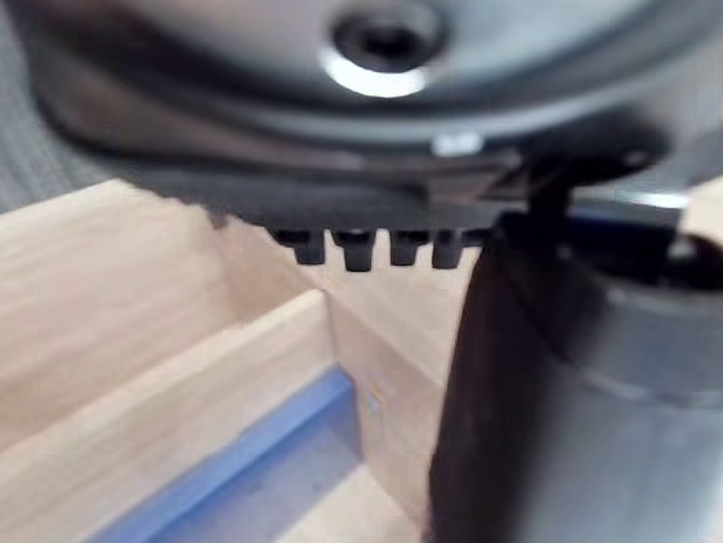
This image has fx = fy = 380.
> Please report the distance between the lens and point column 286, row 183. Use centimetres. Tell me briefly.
Point column 286, row 183 is at a depth of 6.2 centimeters.
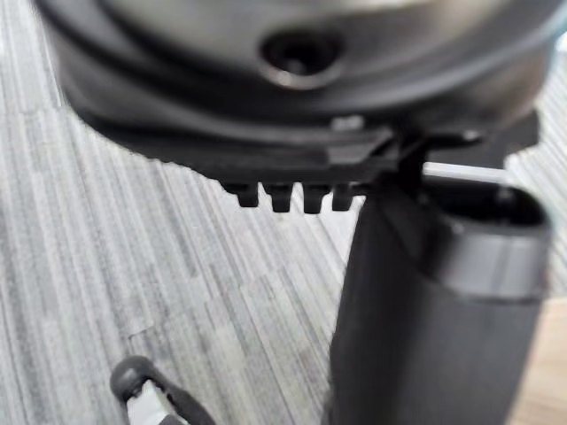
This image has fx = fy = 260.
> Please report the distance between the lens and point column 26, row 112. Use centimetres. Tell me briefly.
Point column 26, row 112 is at a depth of 47.0 centimeters.
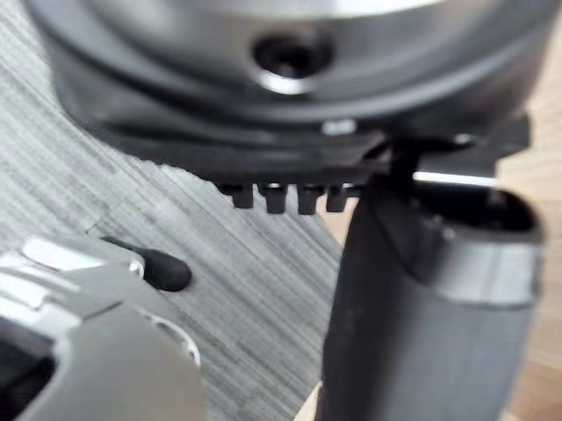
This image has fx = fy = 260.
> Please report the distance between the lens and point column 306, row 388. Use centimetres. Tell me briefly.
Point column 306, row 388 is at a depth of 61.9 centimeters.
